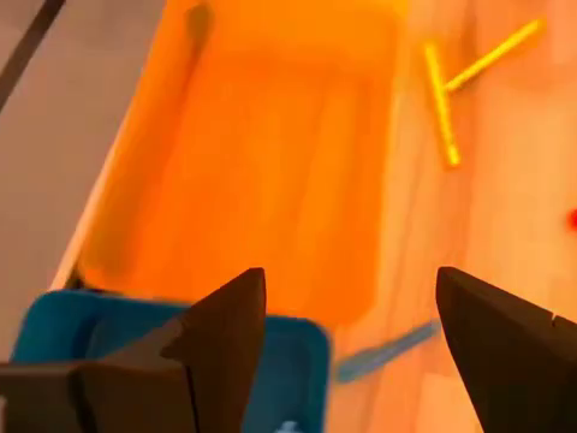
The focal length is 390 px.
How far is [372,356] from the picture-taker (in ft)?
0.918

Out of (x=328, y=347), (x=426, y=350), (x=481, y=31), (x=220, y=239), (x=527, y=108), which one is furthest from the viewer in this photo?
(x=481, y=31)

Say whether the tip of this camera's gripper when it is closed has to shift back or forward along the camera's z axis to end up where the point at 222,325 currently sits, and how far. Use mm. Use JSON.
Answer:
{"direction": "back", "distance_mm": 37}

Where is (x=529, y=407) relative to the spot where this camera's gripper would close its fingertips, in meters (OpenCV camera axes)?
(0.023, 0.013, -0.044)

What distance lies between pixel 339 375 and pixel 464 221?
160 mm

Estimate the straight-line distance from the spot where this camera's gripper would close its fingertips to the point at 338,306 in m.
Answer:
0.196

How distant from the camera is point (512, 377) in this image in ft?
0.226

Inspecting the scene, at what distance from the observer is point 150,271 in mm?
312

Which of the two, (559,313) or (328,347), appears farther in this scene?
(559,313)

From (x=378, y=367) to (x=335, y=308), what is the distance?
0.053 metres

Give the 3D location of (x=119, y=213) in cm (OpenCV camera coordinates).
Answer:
(-12.6, -0.2, 30.3)

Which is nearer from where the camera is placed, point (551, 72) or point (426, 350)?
point (426, 350)

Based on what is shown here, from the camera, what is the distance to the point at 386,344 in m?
0.284

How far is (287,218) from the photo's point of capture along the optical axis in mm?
322

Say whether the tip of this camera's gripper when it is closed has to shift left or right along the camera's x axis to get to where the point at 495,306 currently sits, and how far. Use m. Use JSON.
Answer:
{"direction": "right", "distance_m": 0.023}

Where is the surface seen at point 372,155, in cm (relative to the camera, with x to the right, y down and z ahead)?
(7.4, -5.3, 33.7)

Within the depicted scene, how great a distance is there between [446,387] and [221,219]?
8.48 inches

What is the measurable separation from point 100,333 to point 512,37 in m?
0.449

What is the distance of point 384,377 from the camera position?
0.916ft

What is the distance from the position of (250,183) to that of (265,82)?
0.338 ft

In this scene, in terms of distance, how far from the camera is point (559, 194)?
12.50 inches

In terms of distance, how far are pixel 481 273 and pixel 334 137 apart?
0.552ft

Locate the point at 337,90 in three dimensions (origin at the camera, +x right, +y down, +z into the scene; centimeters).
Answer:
(4.6, -11.7, 36.1)

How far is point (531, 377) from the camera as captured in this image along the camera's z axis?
2.50 inches

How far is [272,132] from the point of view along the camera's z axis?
34.9 cm

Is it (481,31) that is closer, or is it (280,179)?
(280,179)

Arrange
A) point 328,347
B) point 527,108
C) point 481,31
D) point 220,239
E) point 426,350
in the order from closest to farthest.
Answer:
point 328,347 < point 426,350 < point 220,239 < point 527,108 < point 481,31
